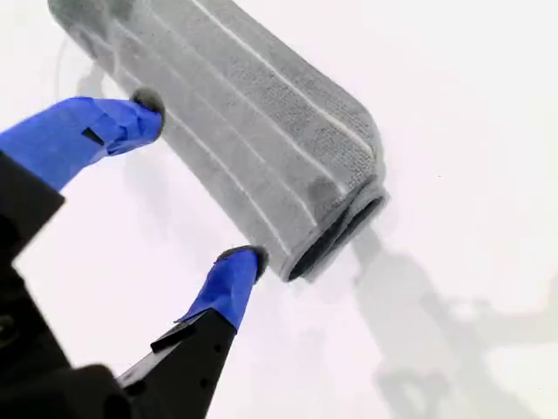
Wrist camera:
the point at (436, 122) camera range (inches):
8.2
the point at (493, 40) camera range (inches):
7.4
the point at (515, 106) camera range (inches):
7.3
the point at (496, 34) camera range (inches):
7.3
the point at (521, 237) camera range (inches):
7.6
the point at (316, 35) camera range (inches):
9.2
